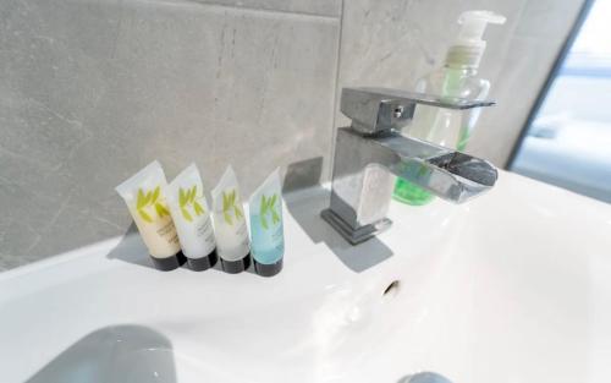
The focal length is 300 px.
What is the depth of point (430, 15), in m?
0.30
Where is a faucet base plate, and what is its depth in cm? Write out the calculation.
Pixel: (354, 233)
Edge pixels: (320, 215), (385, 230)
Apparent size = sqrt((385 - 320)^2 + (230 - 215)^2) = 67 px
True size ≈ 6.2 cm
Depth = focal length * true size / apparent size = 300 * 6.2 / 67 = 27.8 cm
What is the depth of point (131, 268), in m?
0.24
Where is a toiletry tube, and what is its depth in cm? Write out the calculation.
Pixel: (153, 215)
Edge pixels: (138, 171), (170, 269)
Apparent size = sqrt((170 - 138)^2 + (269 - 171)^2) = 103 px
True size ≈ 7.1 cm
Depth = focal length * true size / apparent size = 300 * 7.1 / 103 = 20.7 cm
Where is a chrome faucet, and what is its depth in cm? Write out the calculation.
Pixel: (394, 158)
Edge pixels: (332, 185), (493, 103)
Apparent size = sqrt((493 - 332)^2 + (185 - 103)^2) = 181 px
True size ≈ 14.1 cm
Depth = focal length * true size / apparent size = 300 * 14.1 / 181 = 23.4 cm
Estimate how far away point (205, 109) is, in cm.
23.9
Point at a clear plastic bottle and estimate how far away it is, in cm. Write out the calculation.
Pixel: (450, 87)
Edge pixels: (408, 202), (484, 11)
Apparent size = sqrt((484 - 408)^2 + (202 - 11)^2) = 206 px
True size ≈ 20.9 cm
Depth = focal length * true size / apparent size = 300 * 20.9 / 206 = 30.4 cm
